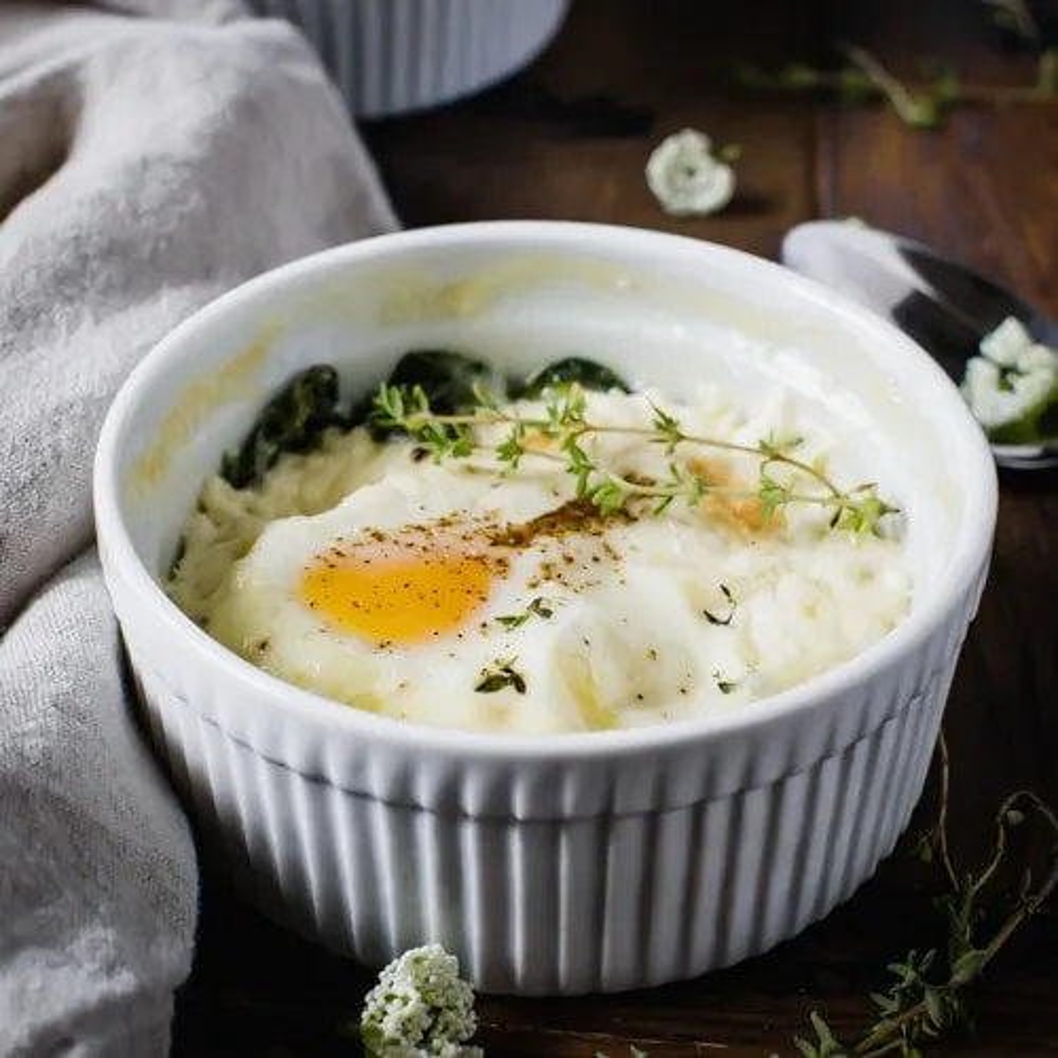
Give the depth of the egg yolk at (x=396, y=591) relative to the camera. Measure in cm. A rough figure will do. approximately 41 centimetres
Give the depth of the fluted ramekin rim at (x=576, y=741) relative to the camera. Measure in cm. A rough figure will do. approximately 37 centimetres
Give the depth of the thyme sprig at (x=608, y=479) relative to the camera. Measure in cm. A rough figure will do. approximately 42 centimetres
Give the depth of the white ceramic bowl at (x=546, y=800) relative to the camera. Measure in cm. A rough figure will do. approximately 37 centimetres
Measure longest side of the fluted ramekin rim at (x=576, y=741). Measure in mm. approximately 111 millimetres
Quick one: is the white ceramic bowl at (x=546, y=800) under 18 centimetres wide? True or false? true
